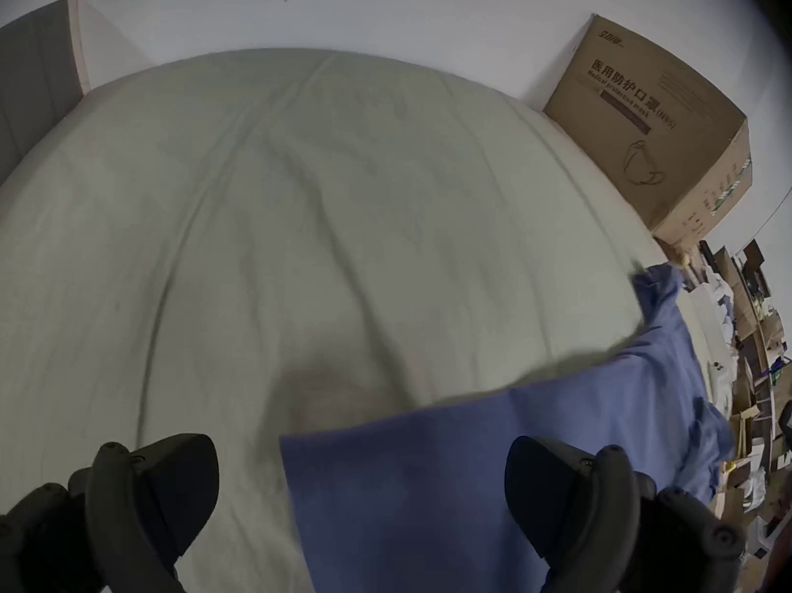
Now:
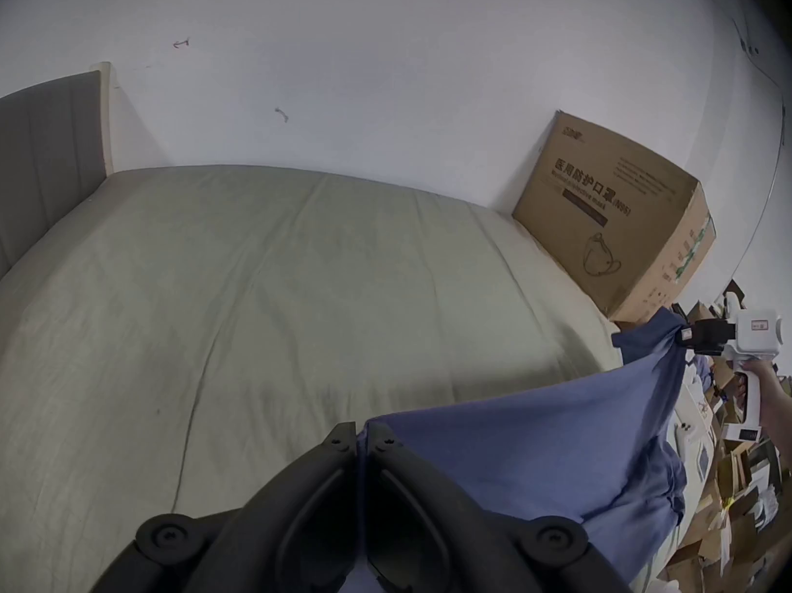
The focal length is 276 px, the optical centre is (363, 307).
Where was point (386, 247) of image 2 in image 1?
[419, 109]
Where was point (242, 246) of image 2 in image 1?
[239, 106]
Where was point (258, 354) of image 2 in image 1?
[263, 210]
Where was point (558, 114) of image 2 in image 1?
[595, 17]
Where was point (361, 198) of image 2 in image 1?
[380, 70]
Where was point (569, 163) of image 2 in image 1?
[608, 66]
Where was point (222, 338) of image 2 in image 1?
[211, 196]
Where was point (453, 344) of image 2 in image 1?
[519, 212]
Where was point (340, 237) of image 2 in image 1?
[362, 96]
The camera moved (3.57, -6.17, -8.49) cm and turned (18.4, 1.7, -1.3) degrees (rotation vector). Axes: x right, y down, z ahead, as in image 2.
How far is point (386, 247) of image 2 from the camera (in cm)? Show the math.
Same point in image 1: (419, 109)
Lens distortion: too large to triangulate
Estimated depth: about 50.7 cm
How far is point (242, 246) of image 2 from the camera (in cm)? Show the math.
Same point in image 1: (239, 106)
Lens distortion: too large to triangulate
Estimated depth: about 41.2 cm
